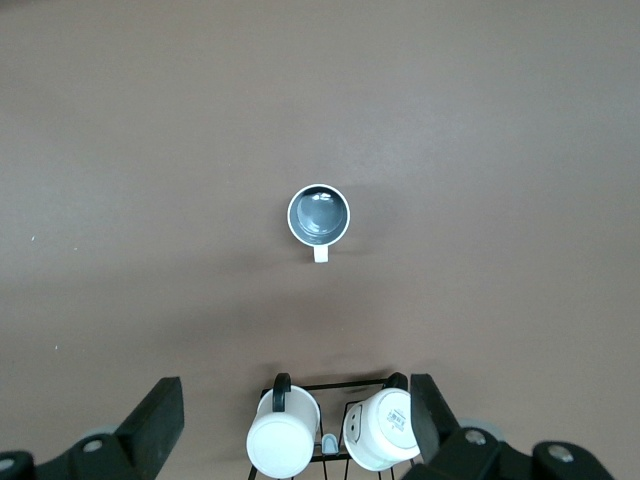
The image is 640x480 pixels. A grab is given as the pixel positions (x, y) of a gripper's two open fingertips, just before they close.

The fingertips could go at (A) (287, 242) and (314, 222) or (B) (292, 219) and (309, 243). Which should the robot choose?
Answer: A

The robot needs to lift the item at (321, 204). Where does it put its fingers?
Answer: [[283, 221], [340, 242]]

